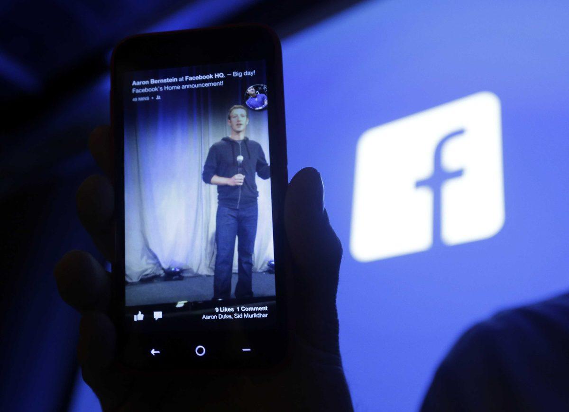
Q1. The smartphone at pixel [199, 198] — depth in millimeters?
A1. 184 mm

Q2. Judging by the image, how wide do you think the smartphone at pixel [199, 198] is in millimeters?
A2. 61 mm

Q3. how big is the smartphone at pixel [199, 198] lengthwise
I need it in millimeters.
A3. 124 mm

